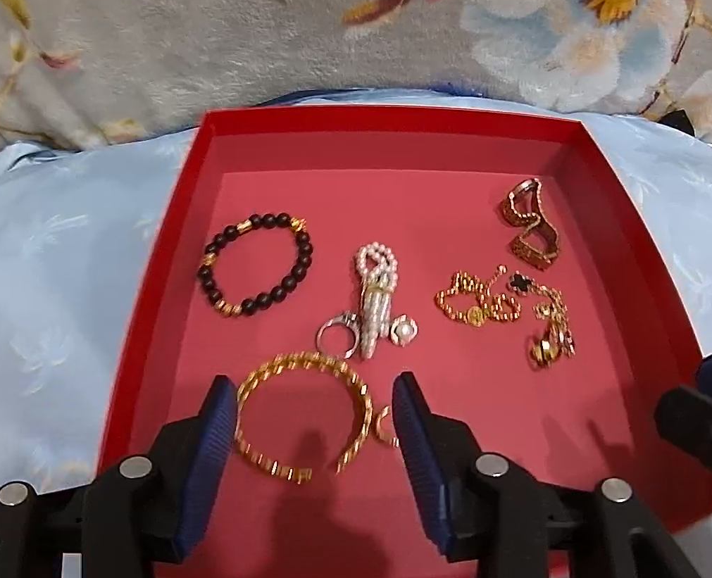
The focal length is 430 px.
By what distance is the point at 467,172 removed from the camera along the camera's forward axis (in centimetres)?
27.7

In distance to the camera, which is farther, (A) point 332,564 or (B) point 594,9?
(B) point 594,9

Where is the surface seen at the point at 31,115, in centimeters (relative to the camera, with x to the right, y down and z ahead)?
(-29.7, -15.9, 29.3)

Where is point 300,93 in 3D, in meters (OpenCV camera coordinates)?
(-0.044, -0.164, 0.336)

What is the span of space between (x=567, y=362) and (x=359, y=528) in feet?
0.42

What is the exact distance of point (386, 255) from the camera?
23.3cm

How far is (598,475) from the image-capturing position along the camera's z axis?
0.17 metres

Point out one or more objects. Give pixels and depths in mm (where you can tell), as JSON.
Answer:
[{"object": "gold bangle", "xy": [304, 418]}, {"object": "black bead bracelet", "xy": [256, 272]}, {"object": "pearl strand", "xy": [375, 298]}, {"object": "gold chains", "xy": [507, 304]}, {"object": "red tray", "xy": [165, 264], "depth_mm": 180}]

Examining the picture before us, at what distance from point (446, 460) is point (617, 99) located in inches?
16.43

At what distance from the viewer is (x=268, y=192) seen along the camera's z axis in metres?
0.26

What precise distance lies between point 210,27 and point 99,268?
19.6cm

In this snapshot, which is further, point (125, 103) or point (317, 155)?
point (125, 103)

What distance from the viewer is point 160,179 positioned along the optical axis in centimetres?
27.3

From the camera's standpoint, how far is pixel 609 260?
222 millimetres

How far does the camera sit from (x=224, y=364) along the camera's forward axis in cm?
19.2

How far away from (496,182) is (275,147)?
0.15m

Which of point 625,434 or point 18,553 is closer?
point 18,553

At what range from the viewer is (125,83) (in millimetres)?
292
